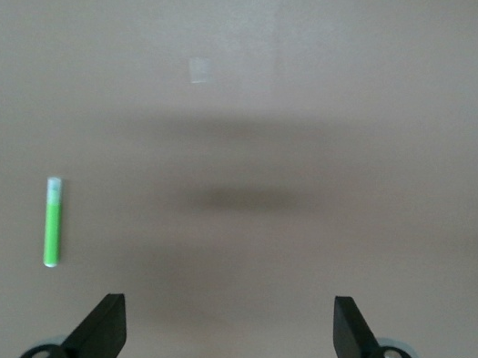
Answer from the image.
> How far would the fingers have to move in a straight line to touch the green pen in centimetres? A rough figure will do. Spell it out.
forty-three centimetres
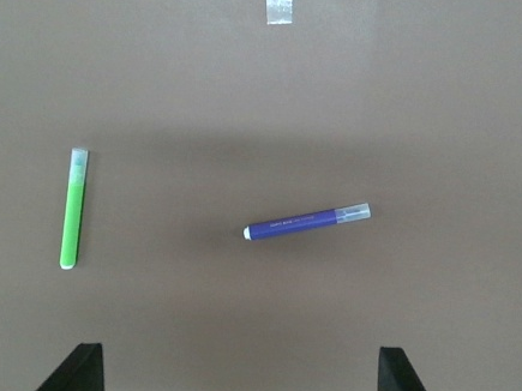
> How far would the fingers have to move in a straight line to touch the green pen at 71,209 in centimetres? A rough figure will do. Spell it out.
thirty-nine centimetres
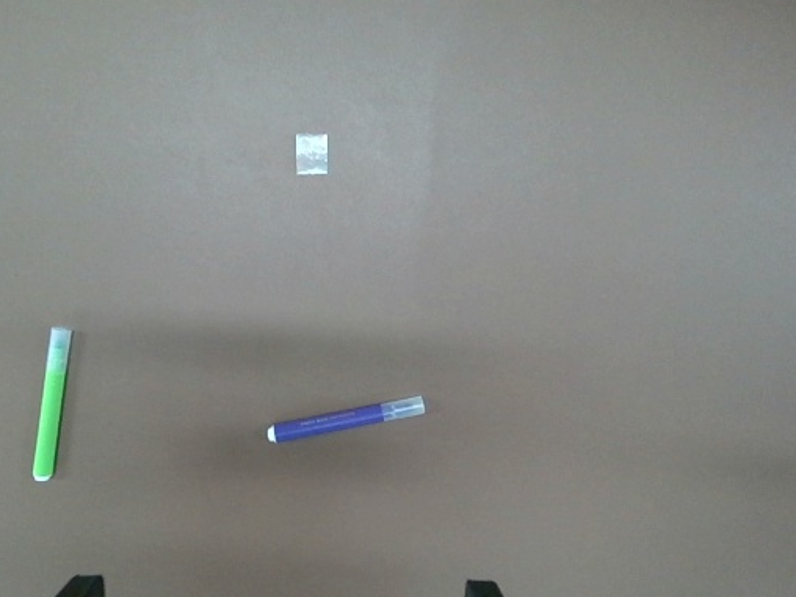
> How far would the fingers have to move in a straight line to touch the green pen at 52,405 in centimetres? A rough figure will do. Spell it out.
forty-one centimetres
